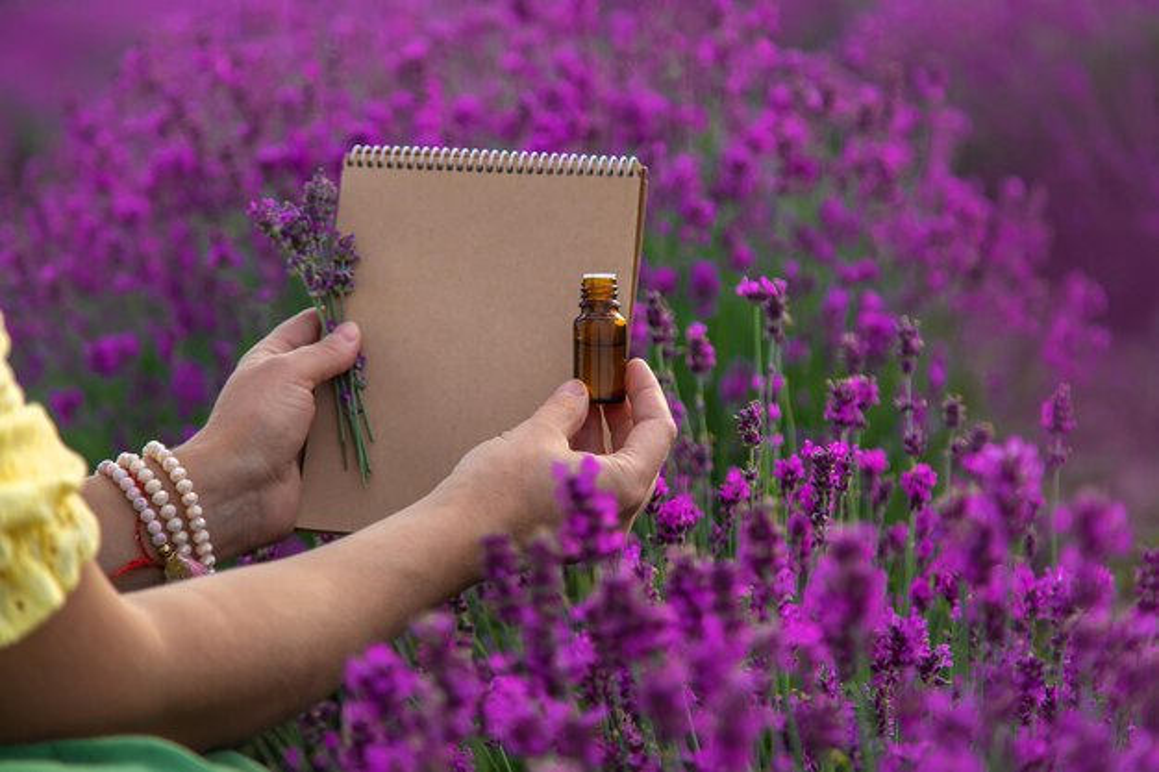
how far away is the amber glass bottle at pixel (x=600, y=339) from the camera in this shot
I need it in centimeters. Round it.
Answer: 101 cm
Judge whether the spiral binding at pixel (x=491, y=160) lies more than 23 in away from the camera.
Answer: yes
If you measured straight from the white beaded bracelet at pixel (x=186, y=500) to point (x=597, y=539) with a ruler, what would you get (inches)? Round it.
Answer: 13 in
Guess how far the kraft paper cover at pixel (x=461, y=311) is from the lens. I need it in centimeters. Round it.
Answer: 107 cm
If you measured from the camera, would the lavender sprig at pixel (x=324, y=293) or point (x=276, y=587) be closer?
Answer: point (x=276, y=587)
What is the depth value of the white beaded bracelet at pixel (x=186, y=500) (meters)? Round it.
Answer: 1.04 m
